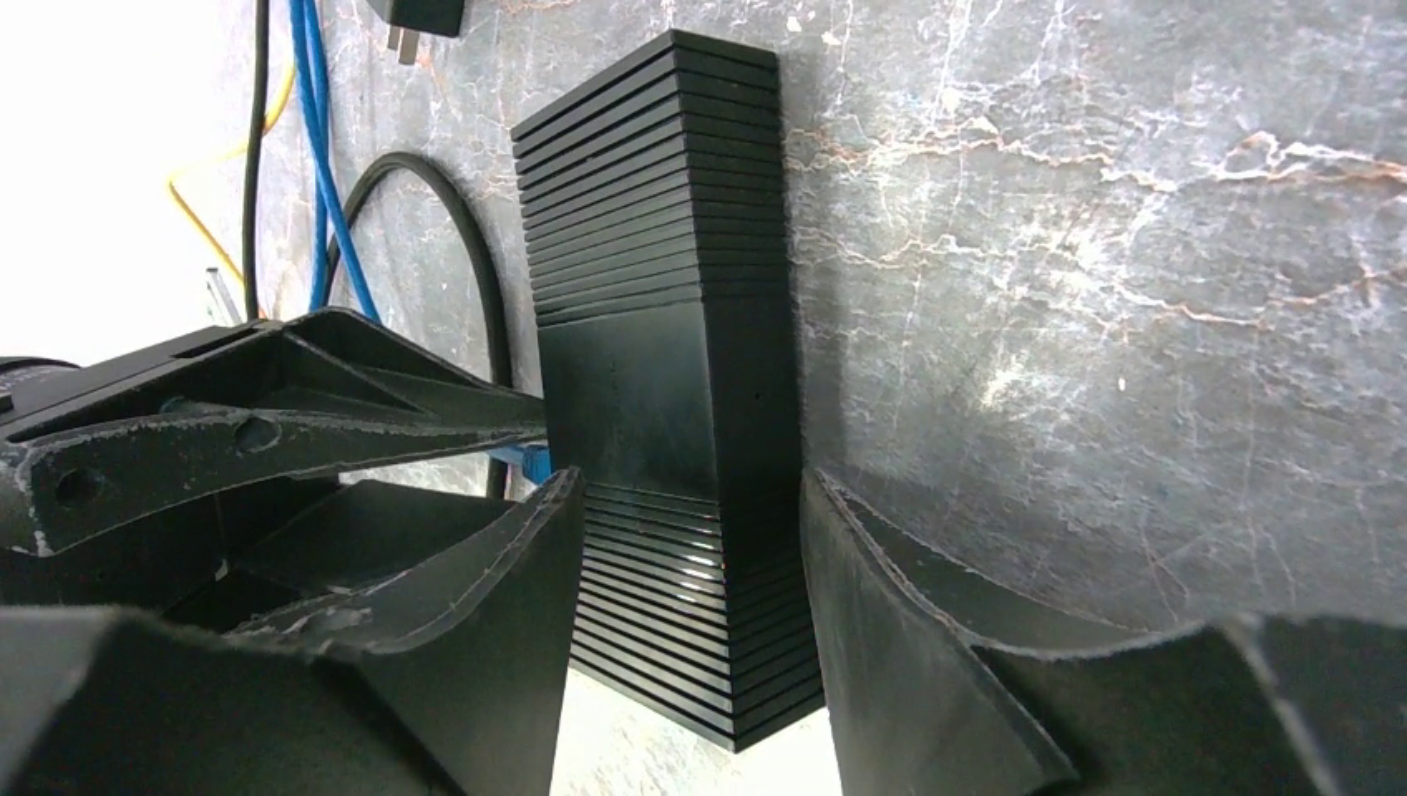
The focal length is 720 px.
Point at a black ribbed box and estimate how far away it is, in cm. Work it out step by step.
Pixel: (652, 189)
Endpoints: (641, 49), (689, 727)
Size in pixels = √((689 − 641)² + (727 − 49)²) = 680 px
Real size ≈ 13.8 cm
Depth = focal length × real size / size in pixels = 720 × 13.8 / 680 = 14.6 cm
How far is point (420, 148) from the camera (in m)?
0.29
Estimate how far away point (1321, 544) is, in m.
0.09
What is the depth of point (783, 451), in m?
0.15
